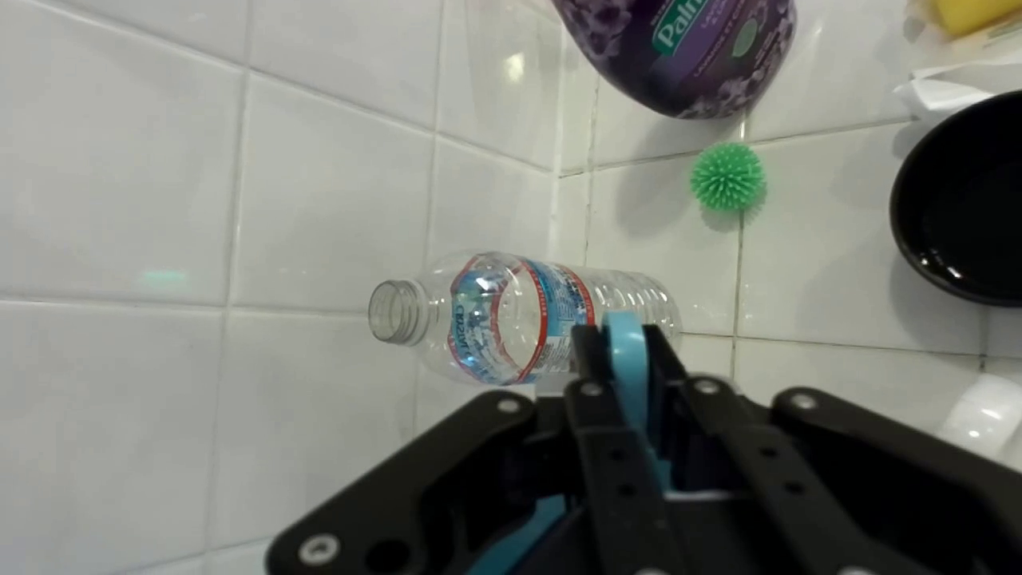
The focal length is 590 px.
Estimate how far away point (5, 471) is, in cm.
21.7
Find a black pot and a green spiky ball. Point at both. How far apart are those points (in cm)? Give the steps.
Black pot: pixel (956, 196), depth ≈ 25.6 cm
Green spiky ball: pixel (729, 182), depth ≈ 31.8 cm
Gap in the image plane ≈ 7.8 cm
Depth gap = 31.8 - 25.6 = 6.2 cm
Total distance = √(gap in the image plane² + depth gap²) = √(7.8² + 6.2²) = 10.0 cm
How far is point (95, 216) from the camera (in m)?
0.235
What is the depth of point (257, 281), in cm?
28.3
